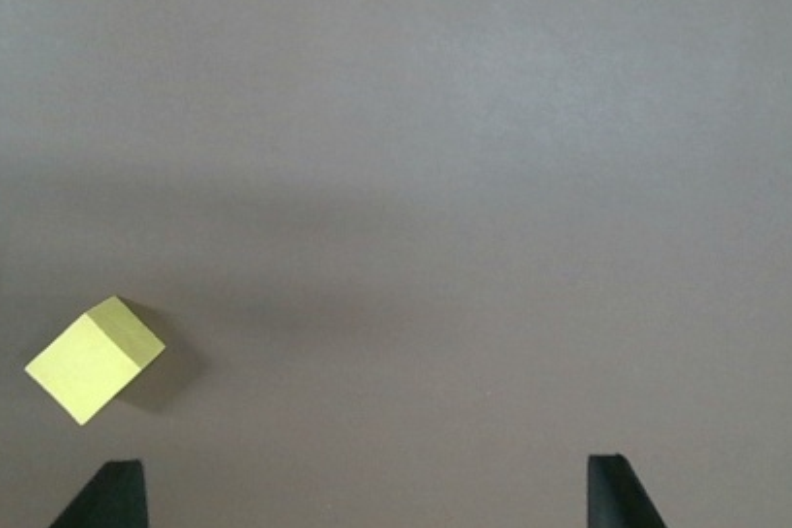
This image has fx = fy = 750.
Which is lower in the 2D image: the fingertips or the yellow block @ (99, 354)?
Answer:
The fingertips are lower in the 2D image.
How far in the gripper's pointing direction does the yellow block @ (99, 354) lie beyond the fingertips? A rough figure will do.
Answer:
The yellow block @ (99, 354) lies ahead of the gripper tips, along the gripper axis, by 15 inches.
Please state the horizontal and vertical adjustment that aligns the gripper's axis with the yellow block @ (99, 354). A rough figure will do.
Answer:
The sideways and vertical offset from the gripper's axis to the yellow block @ (99, 354) is 9 inches left and 4 inches down.
